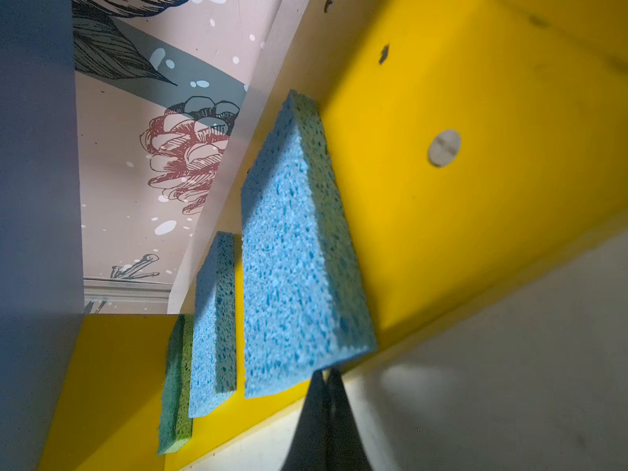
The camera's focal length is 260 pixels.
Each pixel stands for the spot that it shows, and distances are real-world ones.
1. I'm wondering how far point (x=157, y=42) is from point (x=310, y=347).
403mm.
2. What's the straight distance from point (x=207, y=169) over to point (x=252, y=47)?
216mm.
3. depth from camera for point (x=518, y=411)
58mm.
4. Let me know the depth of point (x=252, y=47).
342mm.
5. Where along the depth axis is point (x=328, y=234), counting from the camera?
93mm.
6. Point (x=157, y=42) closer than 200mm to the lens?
No.
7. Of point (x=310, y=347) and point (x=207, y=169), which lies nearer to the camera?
Point (x=310, y=347).
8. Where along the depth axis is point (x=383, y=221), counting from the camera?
84mm.
